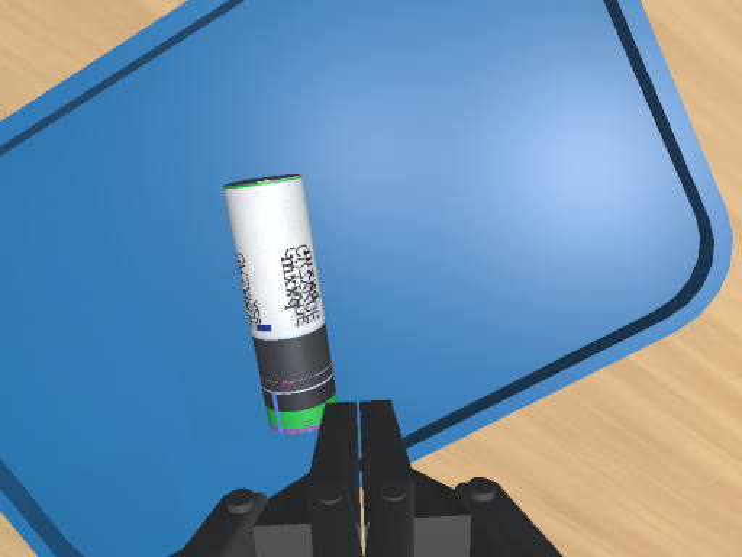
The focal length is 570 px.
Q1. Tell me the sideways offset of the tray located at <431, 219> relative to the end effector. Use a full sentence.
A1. Laterally, the tray lies away from the gripper tips by 2.2 centimetres to the right.

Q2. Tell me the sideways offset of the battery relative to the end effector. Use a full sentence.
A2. Laterally, the battery lies away from the gripper tips by 1.9 centimetres to the left.

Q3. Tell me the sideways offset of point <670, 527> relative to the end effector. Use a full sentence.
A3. Laterally, point <670, 527> lies away from the gripper tips by 10.6 centimetres to the right.

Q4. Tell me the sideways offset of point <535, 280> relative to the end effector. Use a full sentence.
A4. Laterally, point <535, 280> lies away from the gripper tips by 5.3 centimetres to the right.

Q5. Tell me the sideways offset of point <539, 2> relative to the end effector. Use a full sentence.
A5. Laterally, point <539, 2> lies away from the gripper tips by 4.9 centimetres to the right.

